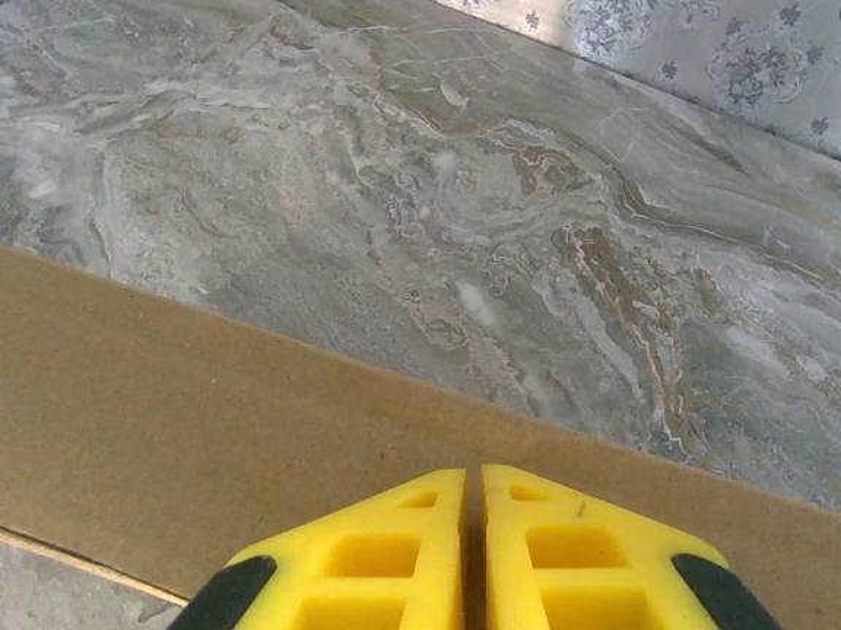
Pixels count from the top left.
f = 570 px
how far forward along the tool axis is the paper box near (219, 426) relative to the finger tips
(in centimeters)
Approximately 2.4 centimeters.
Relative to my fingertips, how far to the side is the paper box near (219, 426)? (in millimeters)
Left: 53 millimeters.
